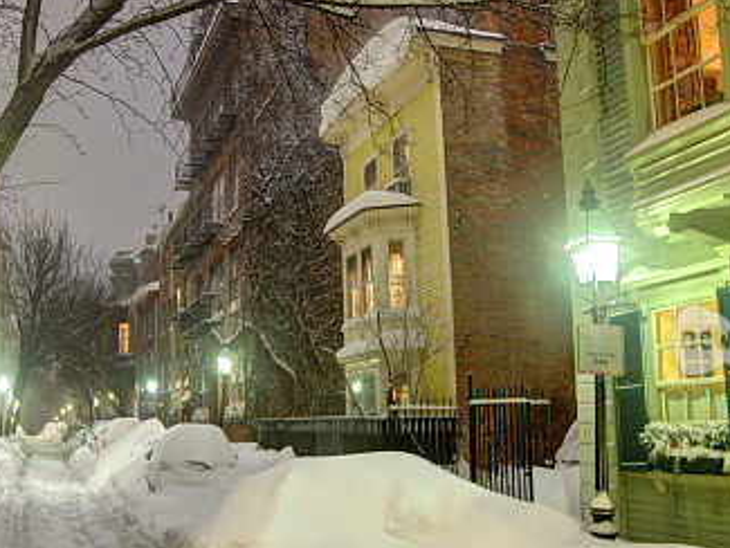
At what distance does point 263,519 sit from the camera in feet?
28.5

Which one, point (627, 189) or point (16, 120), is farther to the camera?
point (627, 189)

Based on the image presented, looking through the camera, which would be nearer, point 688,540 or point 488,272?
point 688,540

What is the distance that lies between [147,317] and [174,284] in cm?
1165

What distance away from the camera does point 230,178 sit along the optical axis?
32.3 m

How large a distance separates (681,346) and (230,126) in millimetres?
25148

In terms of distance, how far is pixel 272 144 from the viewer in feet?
93.7

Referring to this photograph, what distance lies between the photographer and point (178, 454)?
49.6ft

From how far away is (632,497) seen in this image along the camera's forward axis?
10882mm

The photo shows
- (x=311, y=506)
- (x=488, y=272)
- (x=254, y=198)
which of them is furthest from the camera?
(x=254, y=198)

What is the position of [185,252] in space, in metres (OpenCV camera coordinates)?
(-8.55, -0.93, 36.20)

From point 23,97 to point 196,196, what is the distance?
30.5 metres

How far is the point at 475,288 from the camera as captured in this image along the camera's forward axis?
2033 cm

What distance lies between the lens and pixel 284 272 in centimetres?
2638

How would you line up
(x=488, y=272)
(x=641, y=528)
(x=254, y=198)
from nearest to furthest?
(x=641, y=528)
(x=488, y=272)
(x=254, y=198)

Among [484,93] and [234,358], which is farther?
[234,358]

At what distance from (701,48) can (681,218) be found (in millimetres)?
2045

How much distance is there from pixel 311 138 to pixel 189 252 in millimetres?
10678

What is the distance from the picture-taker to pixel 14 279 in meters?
40.4

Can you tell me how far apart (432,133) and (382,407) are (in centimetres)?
742

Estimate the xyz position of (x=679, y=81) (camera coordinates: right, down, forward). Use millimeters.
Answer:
(3687, -2252, 10203)

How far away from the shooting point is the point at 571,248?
31.4ft

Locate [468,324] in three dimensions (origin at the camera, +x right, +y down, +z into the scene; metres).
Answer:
(2.46, 1.33, 20.04)
